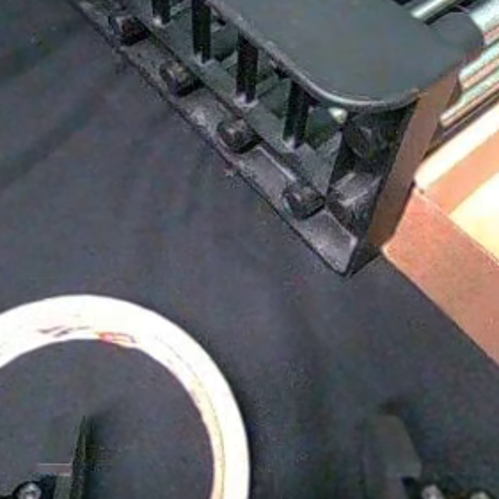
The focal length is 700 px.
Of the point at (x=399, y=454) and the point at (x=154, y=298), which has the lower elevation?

point at (x=154, y=298)

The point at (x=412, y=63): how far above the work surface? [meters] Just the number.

0.088

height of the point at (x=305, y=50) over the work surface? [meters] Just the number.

0.087

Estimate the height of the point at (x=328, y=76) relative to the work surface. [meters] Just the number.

0.087

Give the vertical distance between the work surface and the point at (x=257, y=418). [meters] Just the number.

0.000

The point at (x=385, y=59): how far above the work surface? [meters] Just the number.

0.088

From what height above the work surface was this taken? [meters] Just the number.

0.190

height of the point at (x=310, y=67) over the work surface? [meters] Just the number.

0.087

